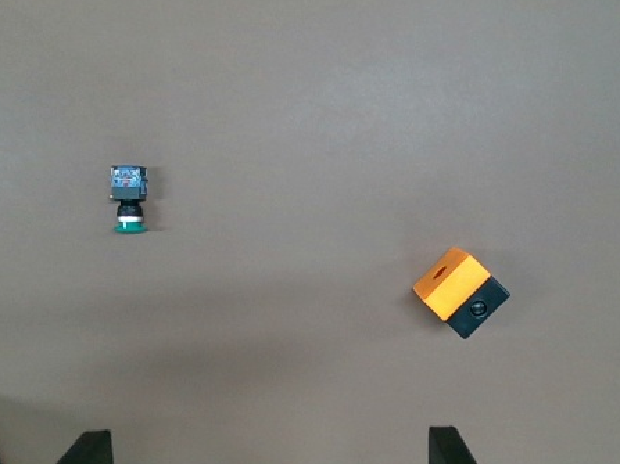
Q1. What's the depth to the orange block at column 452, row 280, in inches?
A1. about 23.0 inches

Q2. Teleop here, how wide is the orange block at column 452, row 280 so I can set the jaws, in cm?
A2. about 7.1 centimetres

